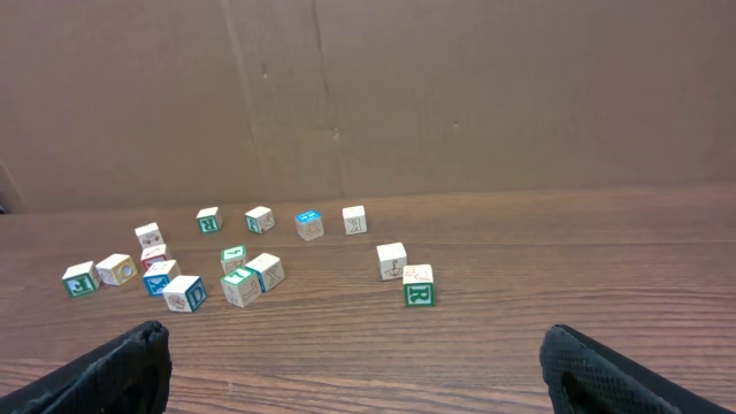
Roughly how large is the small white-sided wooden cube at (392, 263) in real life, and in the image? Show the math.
Actual span ≈ 3.9 cm
Edges: (390, 243), (395, 278)
Apparent span = √((395 - 390)² + (278 - 243)²) = 35 px
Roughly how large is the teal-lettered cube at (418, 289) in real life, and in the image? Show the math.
Actual span ≈ 4.0 cm
Edges: (417, 266), (420, 306)
Apparent span = √((420 - 417)² + (306 - 266)²) = 40 px
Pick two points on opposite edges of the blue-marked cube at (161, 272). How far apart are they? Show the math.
Actual span ≈ 4.6 cm
Edges: (147, 290), (173, 260)
Apparent span = √((173 - 147)² + (290 - 260)²) = 40 px
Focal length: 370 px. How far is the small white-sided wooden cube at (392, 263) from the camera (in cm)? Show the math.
Depth = focal length × actual span / apparent span = 370 × 3.9 / 35 = 41.2 cm
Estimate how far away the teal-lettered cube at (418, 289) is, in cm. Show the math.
Depth = focal length × actual span / apparent span = 370 × 4.0 / 40 = 37.0 cm
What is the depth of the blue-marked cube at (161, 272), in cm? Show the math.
Depth = focal length × actual span / apparent span = 370 × 4.6 / 40 = 42.5 cm
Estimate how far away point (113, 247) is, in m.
0.598
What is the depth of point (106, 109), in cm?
69.8
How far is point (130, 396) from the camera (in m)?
0.077
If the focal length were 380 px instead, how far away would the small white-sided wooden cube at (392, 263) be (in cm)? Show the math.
Depth = focal length × actual span / apparent span = 380 × 3.9 / 35 = 42.3 cm
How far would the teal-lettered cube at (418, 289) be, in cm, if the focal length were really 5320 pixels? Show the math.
Depth = focal length × actual span / apparent span = 5320 × 4.0 / 40 = 532.0 cm
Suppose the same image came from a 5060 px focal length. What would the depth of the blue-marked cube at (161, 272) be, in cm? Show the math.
Depth = focal length × actual span / apparent span = 5060 × 4.6 / 40 = 581.9 cm
